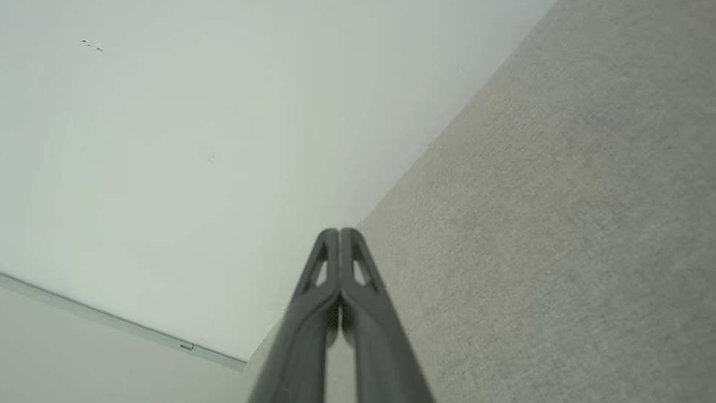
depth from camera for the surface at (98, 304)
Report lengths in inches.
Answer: Relative to the camera, the surface at (98, 304) sits at a depth of 36.3 inches.
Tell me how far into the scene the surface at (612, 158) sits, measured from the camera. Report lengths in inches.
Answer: The estimated depth of the surface at (612, 158) from the camera is 8.3 inches.
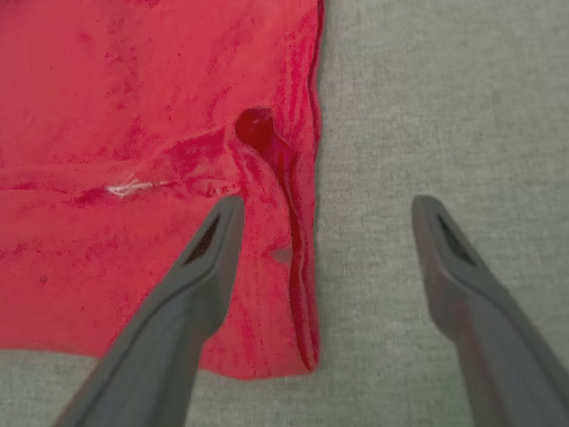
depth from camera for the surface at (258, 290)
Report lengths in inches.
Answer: Relative to the camera, the surface at (258, 290) sits at a depth of 6.0 inches.
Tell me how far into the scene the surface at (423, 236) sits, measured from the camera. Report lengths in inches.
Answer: The estimated depth of the surface at (423, 236) from the camera is 3.7 inches.
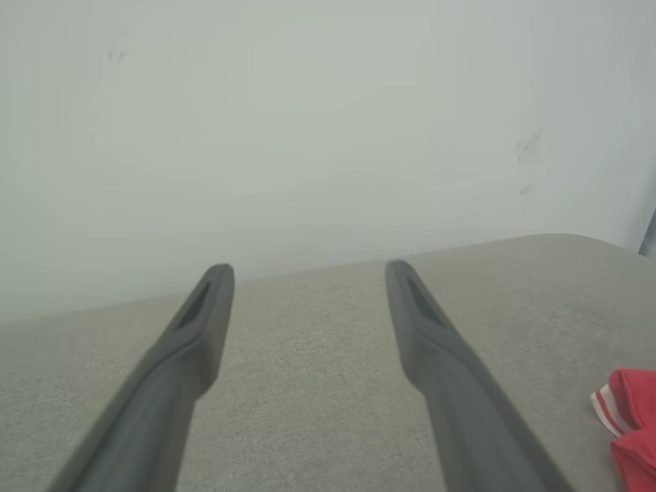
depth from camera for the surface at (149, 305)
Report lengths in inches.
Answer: Relative to the camera, the surface at (149, 305) sits at a depth of 16.7 inches.
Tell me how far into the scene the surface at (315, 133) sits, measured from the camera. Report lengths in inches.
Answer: The estimated depth of the surface at (315, 133) from the camera is 23.8 inches.
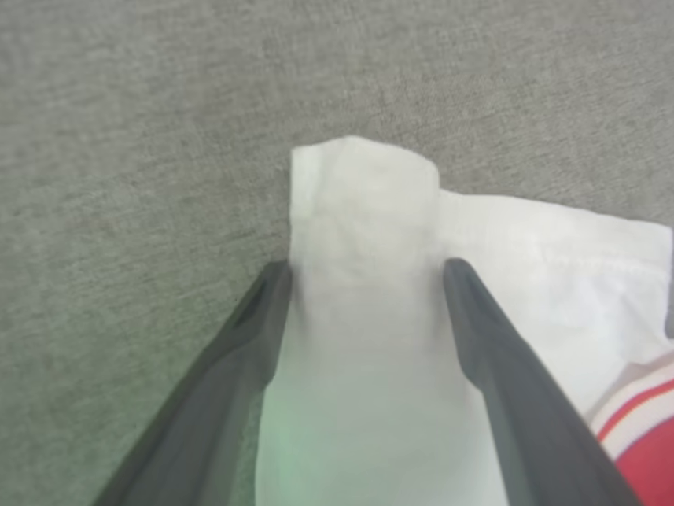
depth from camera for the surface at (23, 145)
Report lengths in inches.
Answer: Relative to the camera, the surface at (23, 145) sits at a depth of 4.2 inches.
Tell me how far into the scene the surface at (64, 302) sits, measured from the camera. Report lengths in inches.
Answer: The estimated depth of the surface at (64, 302) from the camera is 4.2 inches.
